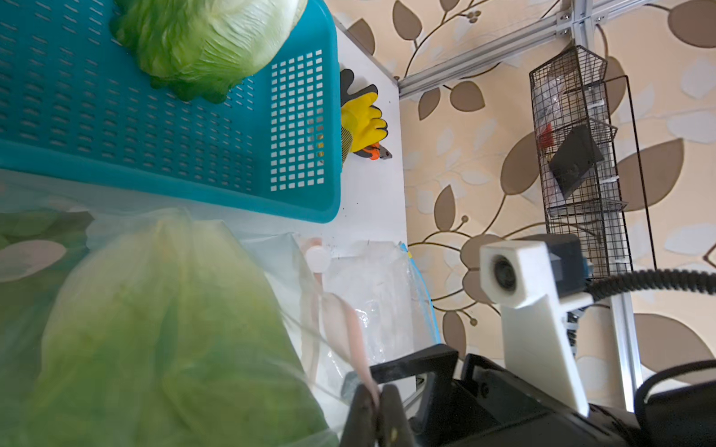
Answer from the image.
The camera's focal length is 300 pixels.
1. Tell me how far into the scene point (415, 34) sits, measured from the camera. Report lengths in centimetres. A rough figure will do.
66cm.
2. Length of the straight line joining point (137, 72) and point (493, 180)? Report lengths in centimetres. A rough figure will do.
66cm.
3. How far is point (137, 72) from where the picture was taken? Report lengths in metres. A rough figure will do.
0.30m.
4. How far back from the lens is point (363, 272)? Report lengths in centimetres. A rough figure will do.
56cm.
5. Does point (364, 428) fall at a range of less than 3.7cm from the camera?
No.
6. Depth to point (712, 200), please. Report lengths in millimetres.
472mm.
